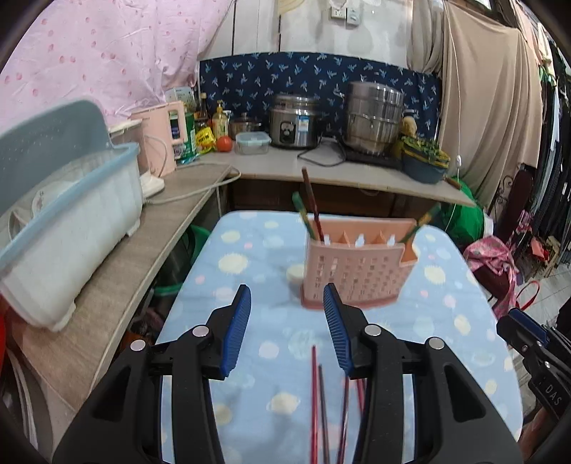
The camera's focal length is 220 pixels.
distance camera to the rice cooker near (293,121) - 35 in.
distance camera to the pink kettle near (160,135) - 23 in.
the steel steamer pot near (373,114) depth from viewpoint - 30 in.
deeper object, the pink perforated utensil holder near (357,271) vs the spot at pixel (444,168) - The spot at pixel (444,168).
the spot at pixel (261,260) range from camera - 18 in.
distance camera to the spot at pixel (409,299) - 14 in.
